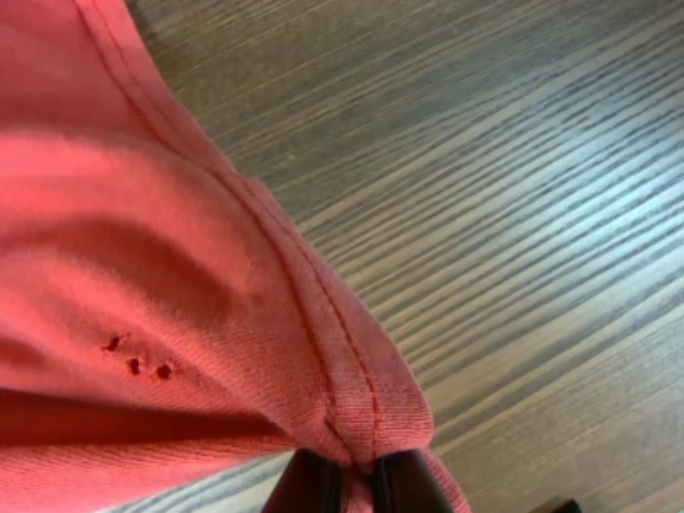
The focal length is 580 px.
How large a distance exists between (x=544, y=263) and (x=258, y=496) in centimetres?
17.9

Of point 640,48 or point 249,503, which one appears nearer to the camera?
point 640,48

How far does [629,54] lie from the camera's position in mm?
234

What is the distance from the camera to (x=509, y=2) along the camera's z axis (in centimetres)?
21.8

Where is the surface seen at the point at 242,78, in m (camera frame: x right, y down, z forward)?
(-0.037, -0.066, 0.214)

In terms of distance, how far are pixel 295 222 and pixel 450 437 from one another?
0.14m

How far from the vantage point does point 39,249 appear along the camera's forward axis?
19.8cm

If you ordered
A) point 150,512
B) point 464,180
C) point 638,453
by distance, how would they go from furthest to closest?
1. point 638,453
2. point 150,512
3. point 464,180

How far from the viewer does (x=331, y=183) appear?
9.24 inches

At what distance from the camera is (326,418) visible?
0.09 meters

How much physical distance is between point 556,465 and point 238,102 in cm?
25.5

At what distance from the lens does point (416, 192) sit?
242mm

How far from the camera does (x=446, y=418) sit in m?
0.29

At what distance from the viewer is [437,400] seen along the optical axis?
0.936 feet

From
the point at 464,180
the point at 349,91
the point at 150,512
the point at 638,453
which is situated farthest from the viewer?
the point at 638,453

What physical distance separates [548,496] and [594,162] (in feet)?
0.63

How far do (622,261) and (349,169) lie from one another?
0.14m

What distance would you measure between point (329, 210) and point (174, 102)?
7.4 cm

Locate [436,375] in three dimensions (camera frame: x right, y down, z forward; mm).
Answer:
(46, 57, 280)

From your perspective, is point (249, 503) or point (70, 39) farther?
point (249, 503)

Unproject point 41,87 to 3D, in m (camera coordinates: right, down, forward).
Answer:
(-0.100, -0.057, 0.194)

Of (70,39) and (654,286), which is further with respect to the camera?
(654,286)

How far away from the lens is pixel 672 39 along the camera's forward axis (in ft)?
0.77
